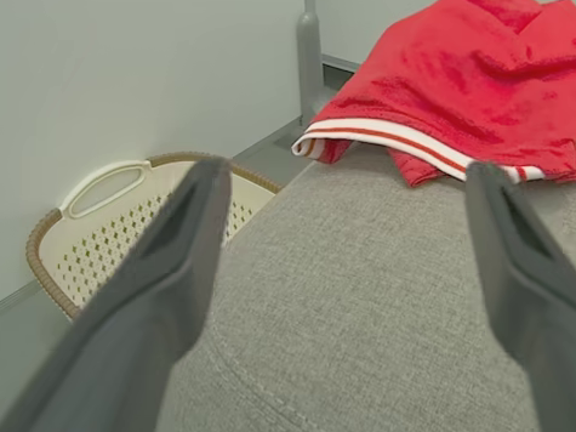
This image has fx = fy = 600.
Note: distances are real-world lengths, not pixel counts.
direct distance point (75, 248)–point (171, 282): 0.652 meters
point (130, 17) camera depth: 0.635 meters
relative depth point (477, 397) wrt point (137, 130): -0.466 meters
